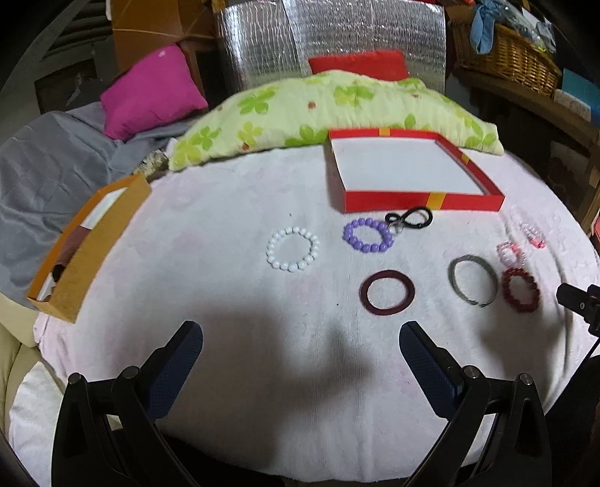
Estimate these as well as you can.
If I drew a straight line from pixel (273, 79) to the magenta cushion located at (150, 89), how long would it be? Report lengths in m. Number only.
0.559
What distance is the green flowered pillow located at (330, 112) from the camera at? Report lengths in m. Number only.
0.424
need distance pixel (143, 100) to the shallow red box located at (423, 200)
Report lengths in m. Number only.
0.853
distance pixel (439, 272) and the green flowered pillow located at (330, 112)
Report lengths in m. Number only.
0.399
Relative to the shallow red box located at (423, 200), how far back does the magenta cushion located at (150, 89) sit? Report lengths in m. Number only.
0.234
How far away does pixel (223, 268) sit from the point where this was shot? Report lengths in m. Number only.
0.255
